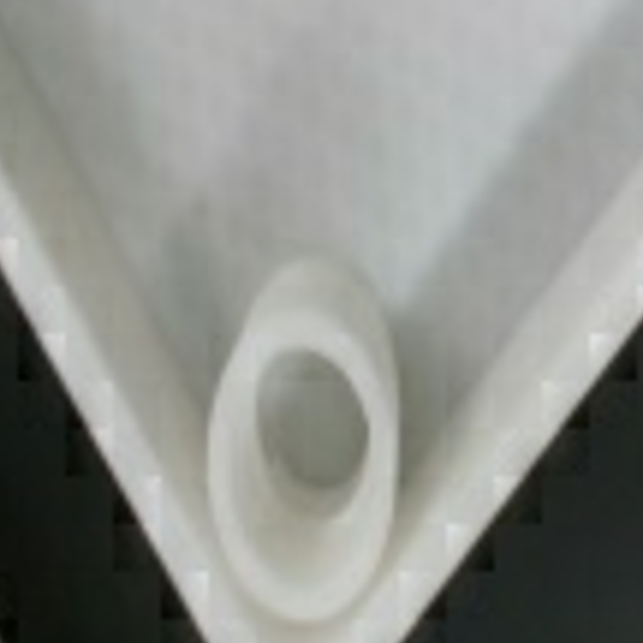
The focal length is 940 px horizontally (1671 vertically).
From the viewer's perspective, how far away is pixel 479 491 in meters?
0.166

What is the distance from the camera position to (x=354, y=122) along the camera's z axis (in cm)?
18.6

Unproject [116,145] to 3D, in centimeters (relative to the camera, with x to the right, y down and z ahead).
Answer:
(-3.9, -1.9, 19.2)

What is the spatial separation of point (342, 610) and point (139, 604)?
52 mm

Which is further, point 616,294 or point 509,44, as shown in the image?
point 509,44

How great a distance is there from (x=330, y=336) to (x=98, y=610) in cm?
7.2

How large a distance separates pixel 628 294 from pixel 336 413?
0.063 metres

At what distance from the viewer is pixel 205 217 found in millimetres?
192

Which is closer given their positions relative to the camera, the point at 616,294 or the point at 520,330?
the point at 616,294

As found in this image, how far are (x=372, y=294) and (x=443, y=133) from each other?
0.90 inches

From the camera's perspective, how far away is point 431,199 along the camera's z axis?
18.6 centimetres

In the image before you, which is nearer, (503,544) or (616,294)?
(616,294)

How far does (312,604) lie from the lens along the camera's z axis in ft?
0.559

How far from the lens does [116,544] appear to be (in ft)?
0.671

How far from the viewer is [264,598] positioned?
6.77 inches

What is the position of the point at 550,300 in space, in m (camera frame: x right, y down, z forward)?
(0.045, -0.003, 0.182)

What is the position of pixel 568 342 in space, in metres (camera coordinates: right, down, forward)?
(0.043, 0.002, 0.161)

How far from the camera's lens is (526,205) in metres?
0.184

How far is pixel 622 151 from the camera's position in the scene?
18.1cm

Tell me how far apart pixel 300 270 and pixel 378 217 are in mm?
17

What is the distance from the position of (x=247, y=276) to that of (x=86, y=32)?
0.039m
